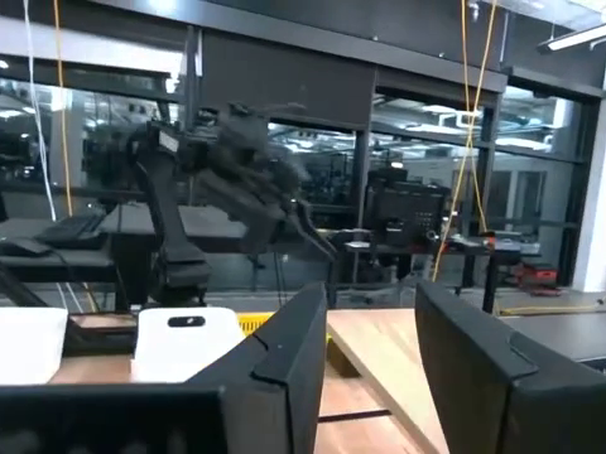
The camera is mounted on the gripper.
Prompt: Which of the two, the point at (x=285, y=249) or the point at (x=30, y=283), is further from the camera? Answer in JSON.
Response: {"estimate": "point at (x=30, y=283)"}

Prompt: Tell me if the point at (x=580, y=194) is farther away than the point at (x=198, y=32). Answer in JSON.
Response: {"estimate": true}

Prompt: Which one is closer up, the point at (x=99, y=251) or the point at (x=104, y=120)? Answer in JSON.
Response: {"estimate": "point at (x=99, y=251)"}

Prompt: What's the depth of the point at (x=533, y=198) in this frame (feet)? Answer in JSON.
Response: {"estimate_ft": 14.5}

